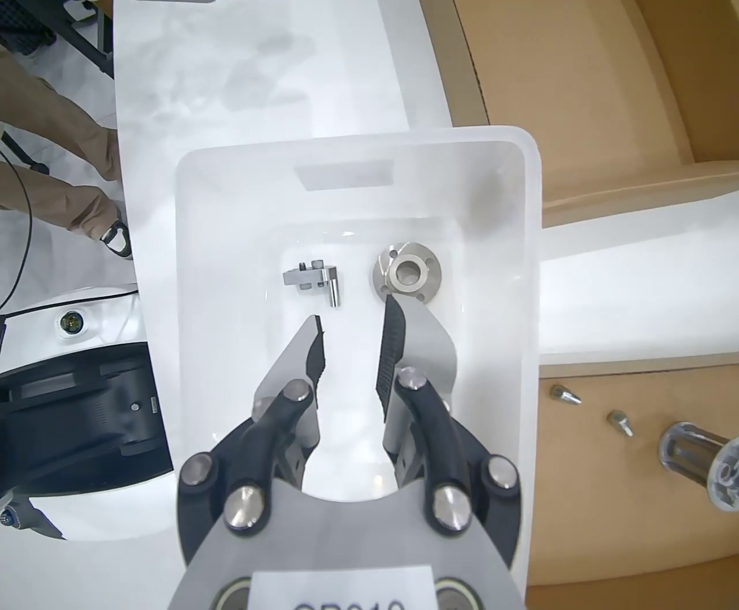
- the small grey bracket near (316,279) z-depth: 23.6 centimeters
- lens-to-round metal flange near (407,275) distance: 22.7 centimeters
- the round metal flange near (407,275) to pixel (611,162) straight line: 20.5 centimeters
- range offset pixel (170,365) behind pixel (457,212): 3.9 centimeters
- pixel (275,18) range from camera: 25.0 centimeters
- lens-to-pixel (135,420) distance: 58.8 centimeters
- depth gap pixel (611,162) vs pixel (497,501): 16.0 centimeters
